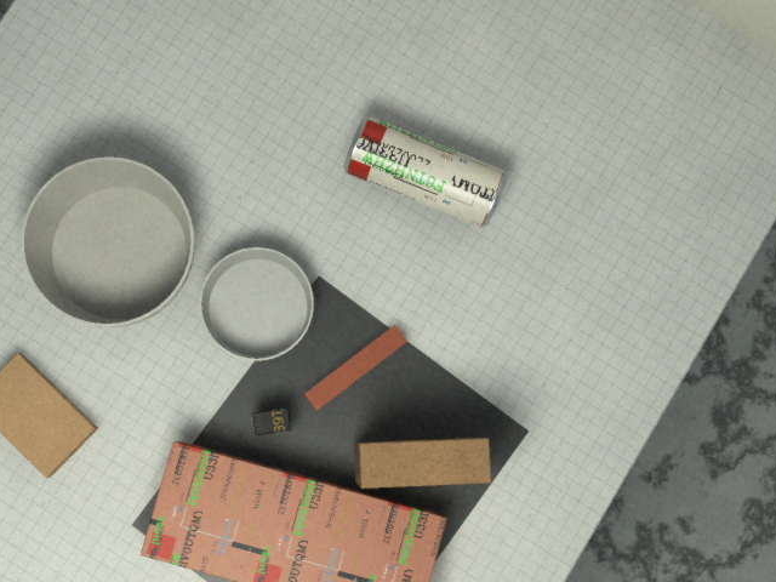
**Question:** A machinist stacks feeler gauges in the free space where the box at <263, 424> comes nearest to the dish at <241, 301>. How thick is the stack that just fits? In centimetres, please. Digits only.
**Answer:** 4.2

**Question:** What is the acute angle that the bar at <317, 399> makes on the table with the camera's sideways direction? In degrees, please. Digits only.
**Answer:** 38

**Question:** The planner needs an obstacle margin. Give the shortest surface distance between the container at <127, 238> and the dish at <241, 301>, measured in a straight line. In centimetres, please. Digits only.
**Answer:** 1.4

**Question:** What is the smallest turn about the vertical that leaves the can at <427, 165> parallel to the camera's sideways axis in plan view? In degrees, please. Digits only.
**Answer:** 22

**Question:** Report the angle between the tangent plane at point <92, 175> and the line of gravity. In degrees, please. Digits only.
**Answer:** 8

